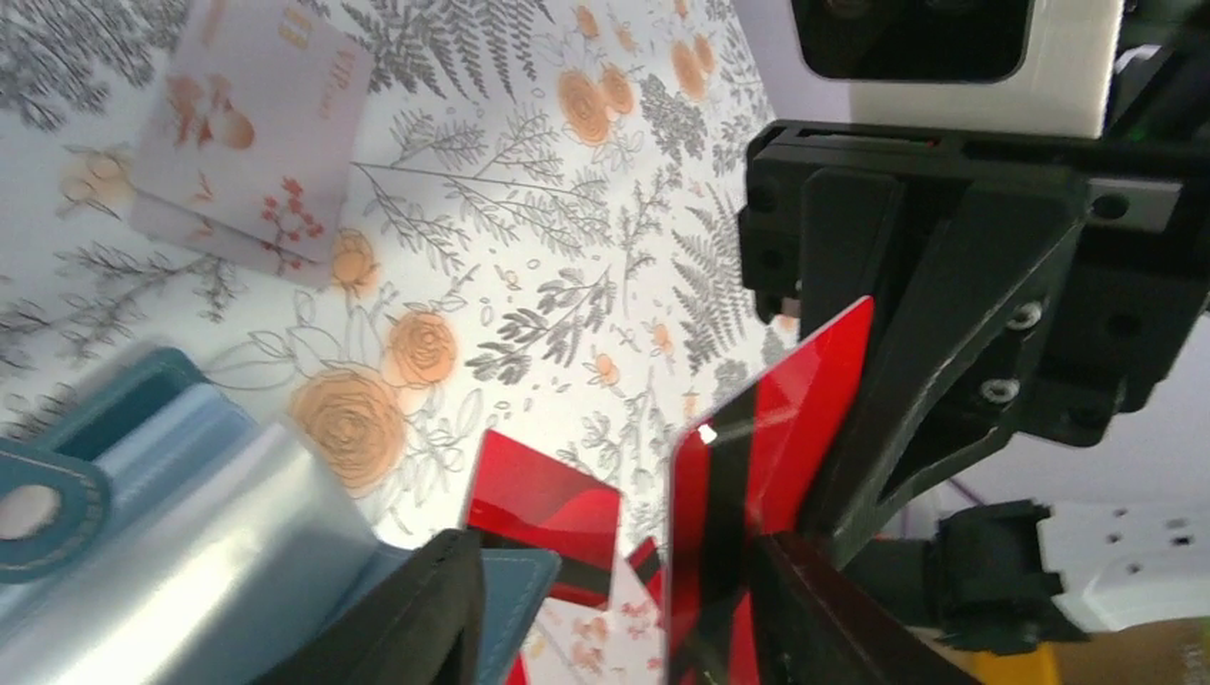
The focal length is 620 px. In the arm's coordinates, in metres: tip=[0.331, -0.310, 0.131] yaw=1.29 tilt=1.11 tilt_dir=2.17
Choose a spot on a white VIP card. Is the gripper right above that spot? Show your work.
White VIP card: at (246, 143)
Going straight down, the gripper lands at: (619, 564)
Gap right in the picture ≈ -0.029 m
Gap up in the picture ≈ 0.118 m
Picture right, in the arm's axes = (cos(yaw), sin(yaw)) = (cos(1.29), sin(1.29)) = (0.277, 0.961)
Picture up, in the arm's axes = (-sin(yaw), cos(yaw)) = (-0.961, 0.277)
Move = gap right * picture right + gap up * picture up = -0.029 * (0.277, 0.961) + 0.118 * (-0.961, 0.277) = (-0.121, 0.005) m
Goal = tip + move = (0.331, -0.310) + (-0.121, 0.005) = (0.210, -0.305) m
Length of the move = sqrt((-0.121)^2 + 0.005^2) = 0.121 m
Lined up (within 0.02 m)? 0.121 >= 0.02, so no
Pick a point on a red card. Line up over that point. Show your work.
Red card: at (544, 507)
Going straight down, the gripper lands at: (619, 564)
Gap right in the picture ≈ 0.106 m, after correcting for the viewing angle (in raw pixels, the point is left of the landing spot)
Gap up in the picture ≈ 0.019 m
Picture right, in the arm's axes = (cos(yaw), sin(yaw)) = (cos(1.29), sin(1.29)) = (0.277, 0.961)
Picture up, in the arm's axes = (-sin(yaw), cos(yaw)) = (-0.961, 0.277)
Move = gap right * picture right + gap up * picture up = 0.106 * (0.277, 0.961) + 0.019 * (-0.961, 0.277) = (0.011, 0.107) m
Goal = tip + move = (0.331, -0.310) + (0.011, 0.107) = (0.342, -0.203) m
Length of the move = sqrt(0.011^2 + 0.107^2) = 0.108 m
Lined up already (within 0.02 m)? 0.108 >= 0.02, so no
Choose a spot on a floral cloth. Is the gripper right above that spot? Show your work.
Floral cloth: at (531, 310)
Going straight down, the gripper lands at: (619, 564)
Gap right in the picture ≈ 0.094 m, after correcting for the viewing angle (in raw pixels, the point is left of the landing spot)
Gap up in the picture ≈ 0.102 m
Picture right, in the arm's axes = (cos(yaw), sin(yaw)) = (cos(1.29), sin(1.29)) = (0.277, 0.961)
Picture up, in the arm's axes = (-sin(yaw), cos(yaw)) = (-0.961, 0.277)
Move = gap right * picture right + gap up * picture up = 0.094 * (0.277, 0.961) + 0.102 * (-0.961, 0.277) = (-0.072, 0.119) m
Goal = tip + move = (0.331, -0.310) + (-0.072, 0.119) = (0.259, -0.191) m
Length of the move = sqrt((-0.072)^2 + 0.119^2) = 0.139 m
Lined up (within 0.02 m)? 0.139 >= 0.02, so no
